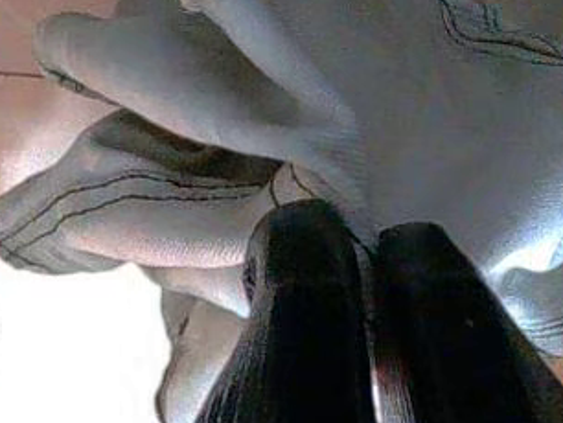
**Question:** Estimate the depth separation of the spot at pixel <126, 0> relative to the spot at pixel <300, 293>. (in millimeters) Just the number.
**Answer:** 573

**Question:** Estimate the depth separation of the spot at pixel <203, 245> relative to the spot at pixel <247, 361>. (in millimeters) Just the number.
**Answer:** 60

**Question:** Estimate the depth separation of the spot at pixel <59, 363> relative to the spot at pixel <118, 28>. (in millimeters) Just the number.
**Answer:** 526

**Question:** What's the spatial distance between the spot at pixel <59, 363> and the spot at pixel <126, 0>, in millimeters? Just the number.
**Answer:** 325

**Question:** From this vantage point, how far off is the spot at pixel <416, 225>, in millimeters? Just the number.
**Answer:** 93

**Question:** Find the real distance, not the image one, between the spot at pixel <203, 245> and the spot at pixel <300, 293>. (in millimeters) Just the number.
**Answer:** 57

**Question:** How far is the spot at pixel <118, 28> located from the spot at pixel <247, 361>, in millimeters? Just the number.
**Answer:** 93

